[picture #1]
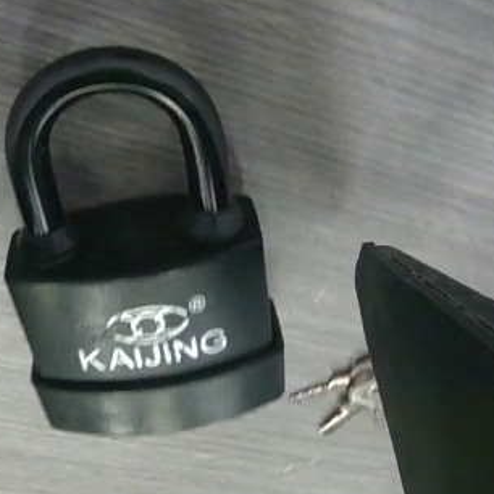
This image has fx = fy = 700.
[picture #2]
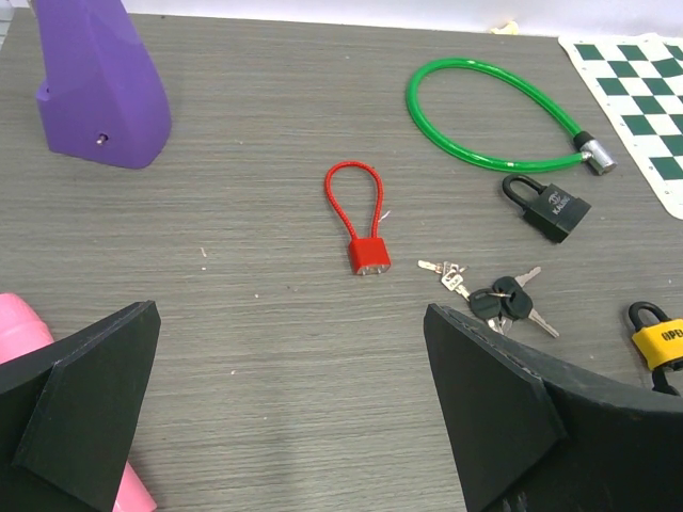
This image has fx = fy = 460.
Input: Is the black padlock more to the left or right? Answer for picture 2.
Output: right
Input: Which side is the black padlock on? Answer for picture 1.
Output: left
